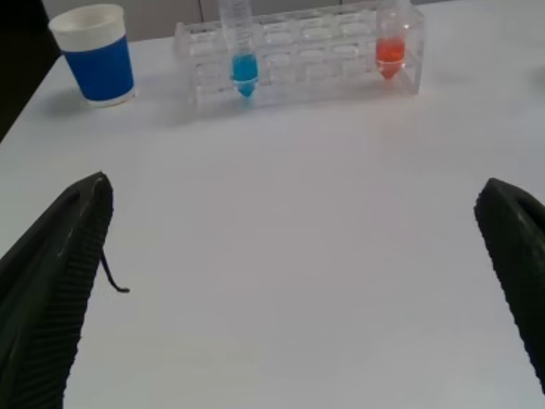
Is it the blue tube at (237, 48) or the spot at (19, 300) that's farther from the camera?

The blue tube at (237, 48) is further.

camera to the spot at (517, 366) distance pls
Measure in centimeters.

Looks like 26.1 cm.

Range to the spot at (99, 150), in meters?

Estimated at 0.459 m.

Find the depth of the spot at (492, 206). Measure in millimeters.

The depth is 110 mm.

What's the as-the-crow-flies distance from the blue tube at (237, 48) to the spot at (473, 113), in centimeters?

Roughly 23.0 cm.

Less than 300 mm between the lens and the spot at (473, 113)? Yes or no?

no

